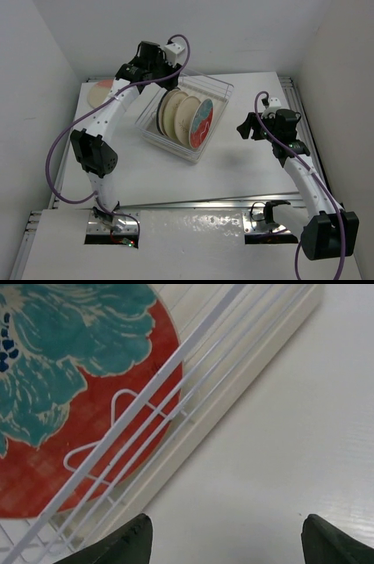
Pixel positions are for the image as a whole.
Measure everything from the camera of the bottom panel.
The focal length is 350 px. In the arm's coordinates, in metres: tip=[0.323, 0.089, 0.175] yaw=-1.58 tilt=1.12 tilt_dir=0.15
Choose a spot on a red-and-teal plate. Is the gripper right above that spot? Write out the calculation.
Red-and-teal plate: pixel (33, 387)
Going straight down, the gripper lands at: (288, 541)
Gap right in the image ≈ -0.154 m
Gap up in the image ≈ 0.104 m
Image right, in the arm's axes = (cos(yaw), sin(yaw)) = (cos(-1.58), sin(-1.58)) = (-0.009, -1.000)
Image up, in the arm's axes = (-sin(yaw), cos(yaw)) = (1.000, -0.009)
Move = gap right × image right + gap up × image up = -0.154 × (-0.009, -1.000) + 0.104 × (1.000, -0.009) = (0.105, 0.153) m
Goal = tip + move = (0.323, 0.089) + (0.105, 0.153) = (0.428, 0.242) m
Length of the move = √(0.105² + 0.153²) = 0.186 m
Lined up (within 0.02 m)? 0.186 ≥ 0.02, so no
